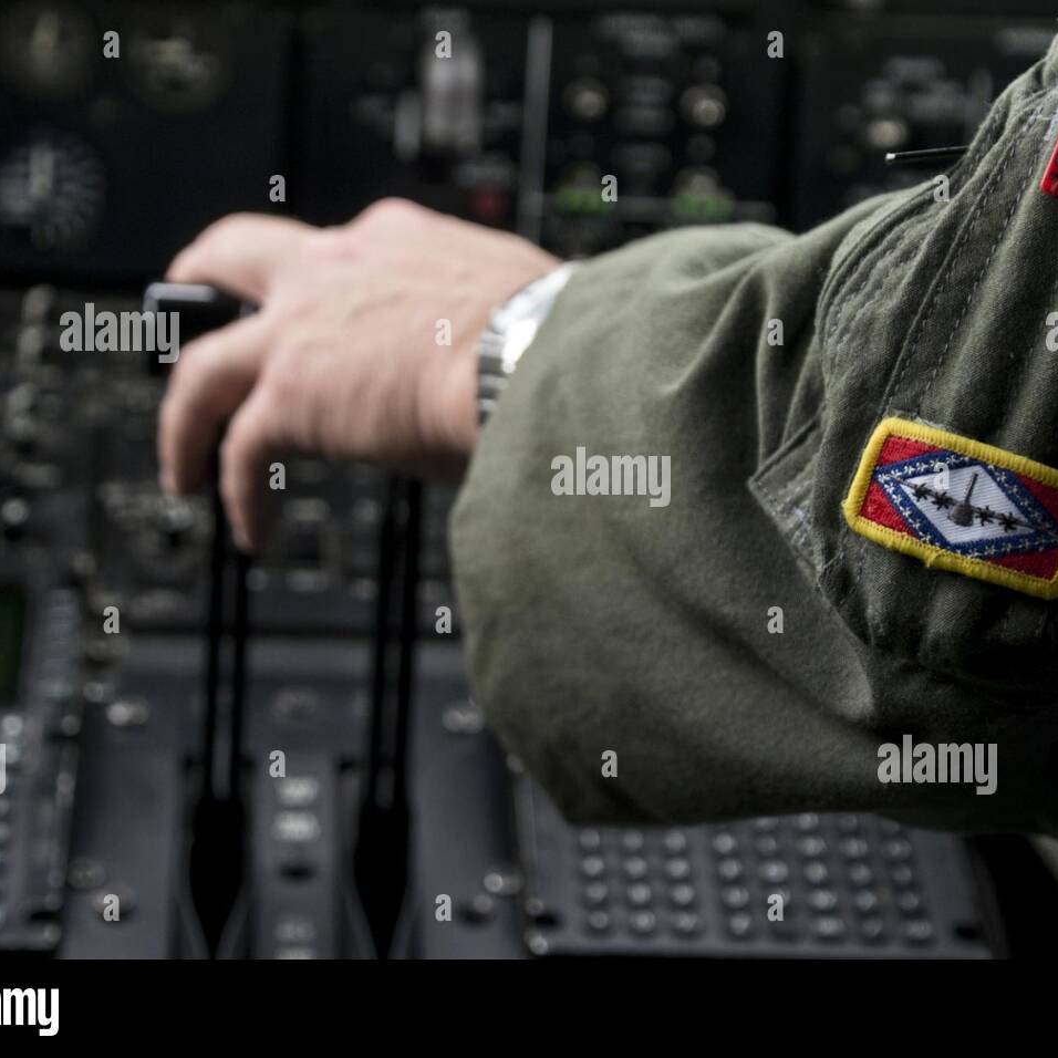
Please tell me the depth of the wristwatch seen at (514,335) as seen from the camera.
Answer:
Approx. 35.0 in.
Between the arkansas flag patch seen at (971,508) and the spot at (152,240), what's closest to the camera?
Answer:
The arkansas flag patch seen at (971,508).
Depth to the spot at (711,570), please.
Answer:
Approx. 30.5 in.
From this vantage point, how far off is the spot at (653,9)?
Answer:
Approx. 49.6 in.
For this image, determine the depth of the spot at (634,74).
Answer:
Approx. 49.8 in.
